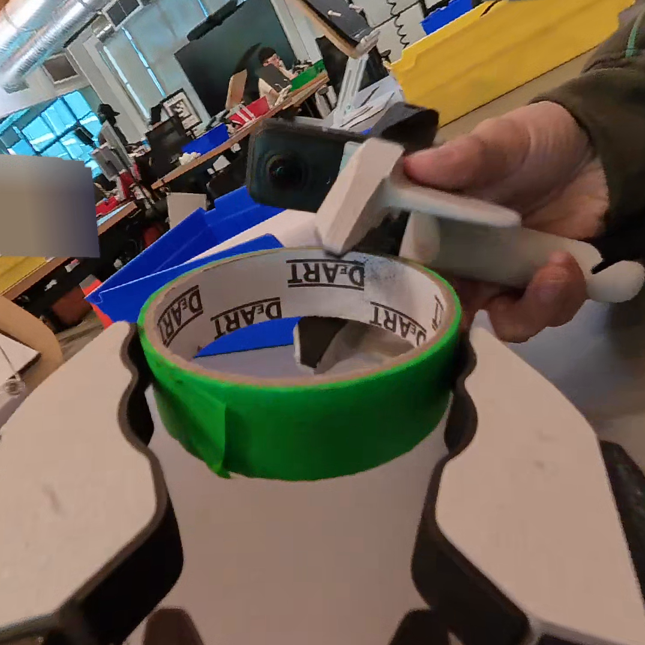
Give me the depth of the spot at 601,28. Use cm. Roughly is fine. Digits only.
68
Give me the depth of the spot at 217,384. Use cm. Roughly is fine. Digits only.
10
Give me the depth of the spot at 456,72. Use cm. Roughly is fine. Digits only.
70
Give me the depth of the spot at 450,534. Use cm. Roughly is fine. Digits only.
7
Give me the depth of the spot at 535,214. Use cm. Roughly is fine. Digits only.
24
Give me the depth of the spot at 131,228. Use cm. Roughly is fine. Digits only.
437
